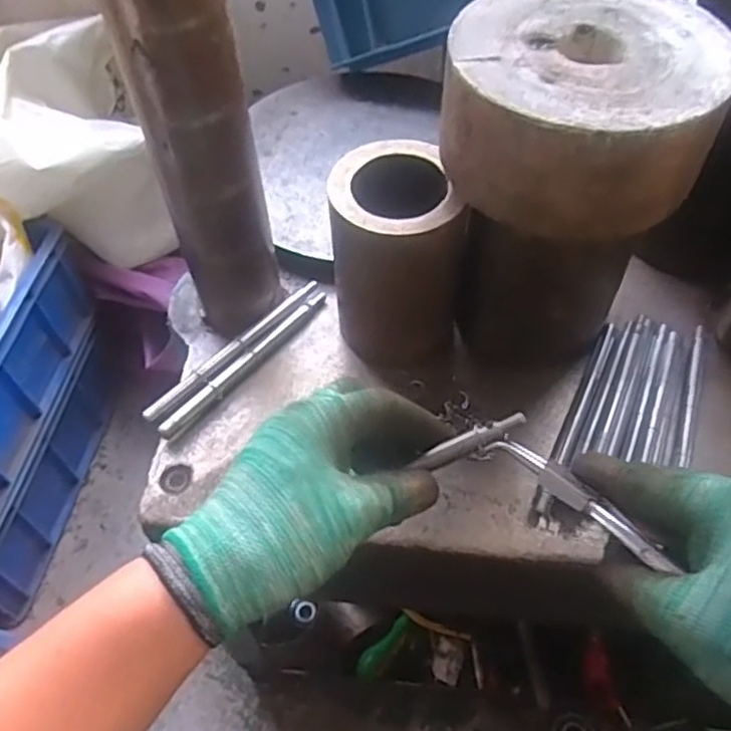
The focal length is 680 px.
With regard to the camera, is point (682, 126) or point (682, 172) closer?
point (682, 126)

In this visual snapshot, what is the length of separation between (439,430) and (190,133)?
21.7 cm

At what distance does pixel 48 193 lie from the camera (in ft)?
2.574

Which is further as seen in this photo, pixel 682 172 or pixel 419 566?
pixel 419 566

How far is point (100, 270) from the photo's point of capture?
0.887 m

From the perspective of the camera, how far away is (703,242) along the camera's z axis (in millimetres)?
529

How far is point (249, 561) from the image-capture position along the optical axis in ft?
0.963

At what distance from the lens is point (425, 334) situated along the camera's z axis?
0.478 m

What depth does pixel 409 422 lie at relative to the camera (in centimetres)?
35.3

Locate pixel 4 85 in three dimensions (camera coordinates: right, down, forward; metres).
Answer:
(-0.398, -0.308, 0.747)

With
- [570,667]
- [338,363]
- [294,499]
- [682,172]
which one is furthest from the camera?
[570,667]

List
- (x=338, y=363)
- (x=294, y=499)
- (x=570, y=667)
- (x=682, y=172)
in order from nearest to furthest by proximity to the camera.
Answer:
(x=294, y=499) → (x=682, y=172) → (x=338, y=363) → (x=570, y=667)

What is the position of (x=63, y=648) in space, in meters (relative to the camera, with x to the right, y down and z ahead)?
(-0.125, 0.117, 0.280)

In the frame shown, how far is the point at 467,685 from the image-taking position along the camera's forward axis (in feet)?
2.489

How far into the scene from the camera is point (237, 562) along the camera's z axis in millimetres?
292

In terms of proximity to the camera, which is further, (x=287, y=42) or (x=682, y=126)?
(x=287, y=42)

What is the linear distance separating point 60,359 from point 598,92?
0.743 m

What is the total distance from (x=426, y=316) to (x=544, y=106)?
0.571ft

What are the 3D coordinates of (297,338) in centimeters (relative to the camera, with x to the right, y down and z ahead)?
(-5.2, -2.0, 51.8)

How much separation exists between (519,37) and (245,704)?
0.725 meters

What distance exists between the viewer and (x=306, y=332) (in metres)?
0.522

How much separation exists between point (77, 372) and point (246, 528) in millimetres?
678

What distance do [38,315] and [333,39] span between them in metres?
0.457
